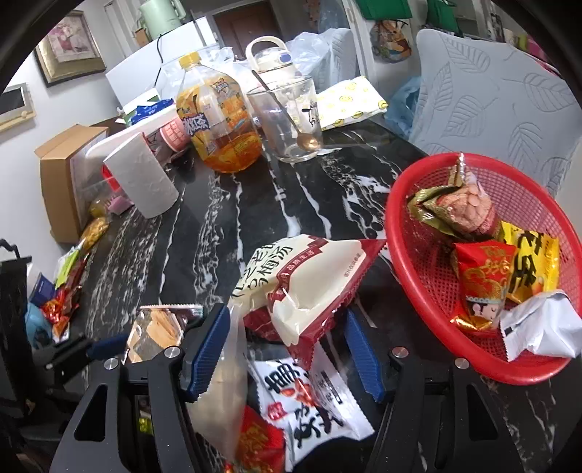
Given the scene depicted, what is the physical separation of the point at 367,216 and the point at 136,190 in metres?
0.319

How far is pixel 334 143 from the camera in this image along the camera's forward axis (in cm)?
30.2

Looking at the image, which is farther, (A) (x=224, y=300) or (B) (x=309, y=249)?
(A) (x=224, y=300)

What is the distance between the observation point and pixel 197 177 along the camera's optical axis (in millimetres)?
359

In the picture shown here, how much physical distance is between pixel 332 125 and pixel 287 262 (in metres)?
0.289

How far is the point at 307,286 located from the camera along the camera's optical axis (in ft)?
0.386

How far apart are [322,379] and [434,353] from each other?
0.249 ft

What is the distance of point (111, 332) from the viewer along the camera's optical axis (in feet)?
0.637

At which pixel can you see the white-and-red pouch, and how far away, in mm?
[306,284], 118 mm

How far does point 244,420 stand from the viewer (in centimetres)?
9.4

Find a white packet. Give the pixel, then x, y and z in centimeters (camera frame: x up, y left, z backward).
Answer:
(309, 400), at (-7.5, -1.2, -9.2)

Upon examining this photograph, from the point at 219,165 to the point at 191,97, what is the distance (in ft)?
0.377

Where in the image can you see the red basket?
(418, 273)

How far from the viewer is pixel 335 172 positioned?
0.834 ft

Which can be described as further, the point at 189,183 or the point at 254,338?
the point at 189,183

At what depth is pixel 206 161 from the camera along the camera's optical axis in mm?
325

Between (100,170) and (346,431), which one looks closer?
(346,431)

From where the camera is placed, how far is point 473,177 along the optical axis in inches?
4.29

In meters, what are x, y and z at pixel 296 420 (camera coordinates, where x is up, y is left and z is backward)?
(-0.084, -0.005, -0.087)

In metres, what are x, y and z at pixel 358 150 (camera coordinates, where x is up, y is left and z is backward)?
(0.133, -0.098, -0.274)
